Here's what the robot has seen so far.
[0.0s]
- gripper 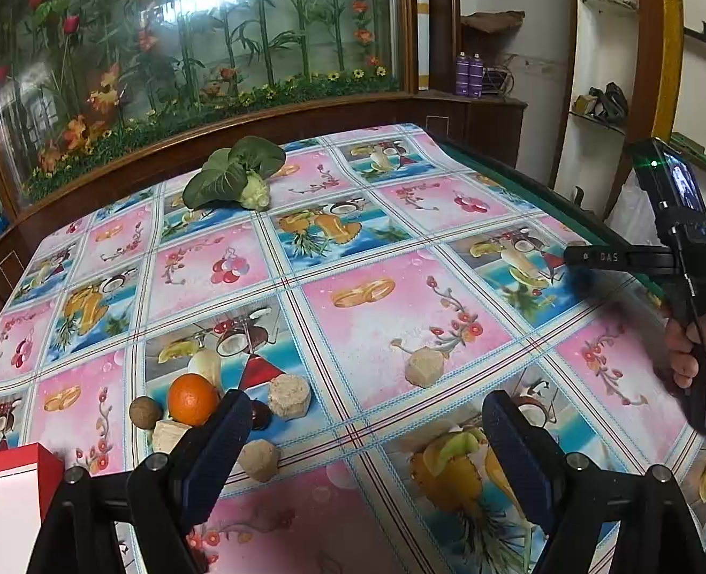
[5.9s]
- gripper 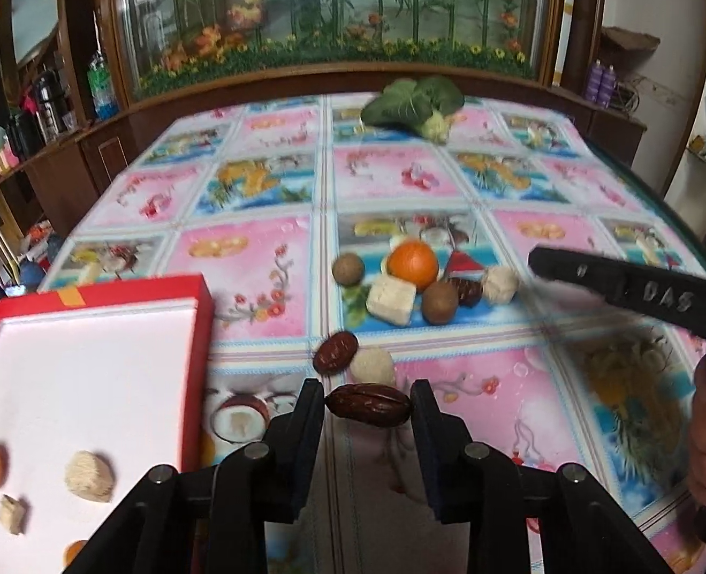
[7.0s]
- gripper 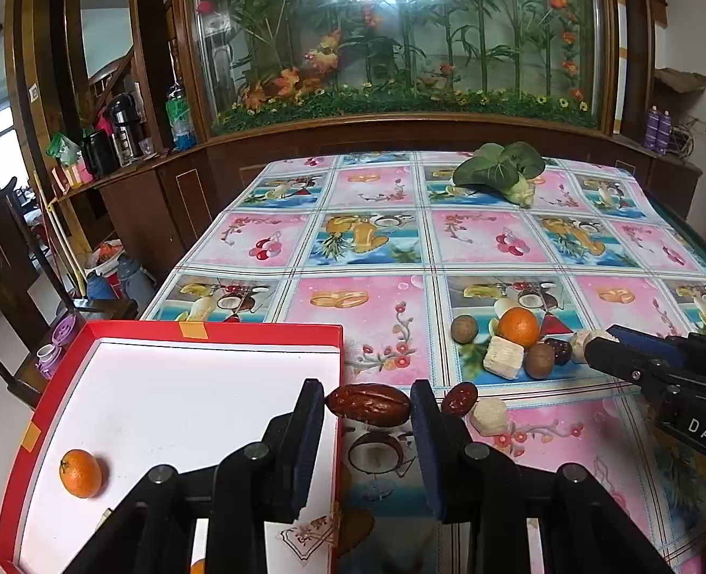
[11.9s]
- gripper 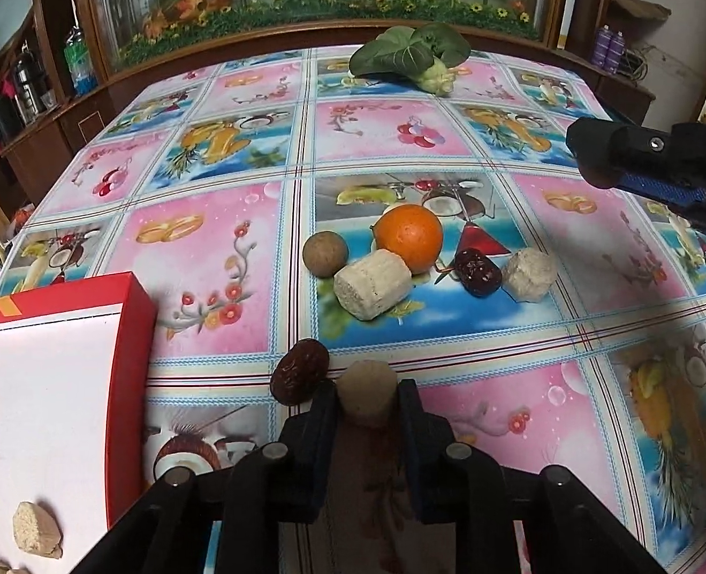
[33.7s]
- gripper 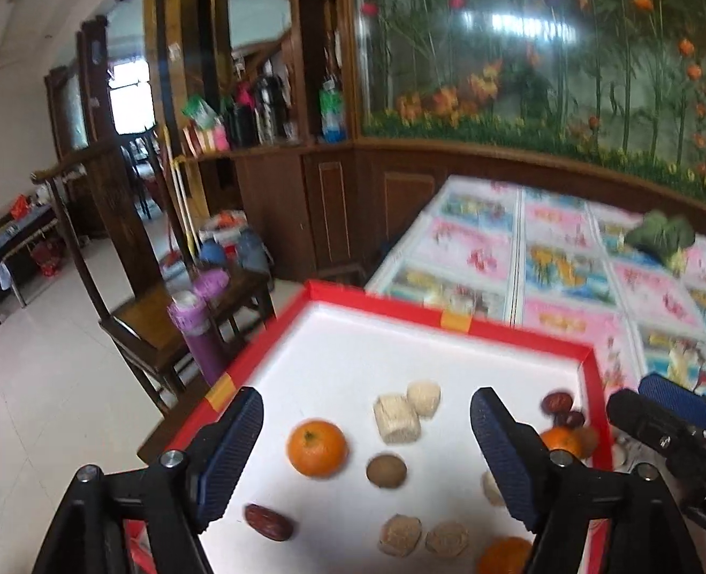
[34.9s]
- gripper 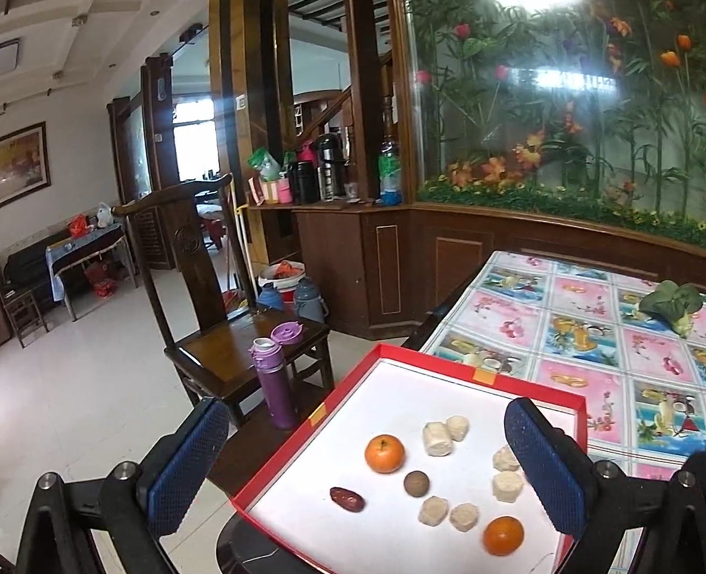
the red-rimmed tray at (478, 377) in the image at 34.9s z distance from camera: 0.35 m.
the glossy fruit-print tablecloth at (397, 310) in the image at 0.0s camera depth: 0.25 m.
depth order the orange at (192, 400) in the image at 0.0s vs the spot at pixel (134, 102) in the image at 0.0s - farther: The spot at pixel (134, 102) in the image at 0.0s.
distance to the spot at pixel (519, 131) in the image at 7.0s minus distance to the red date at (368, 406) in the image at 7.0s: 0.99 m.
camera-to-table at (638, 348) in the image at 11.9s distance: 0.13 m.
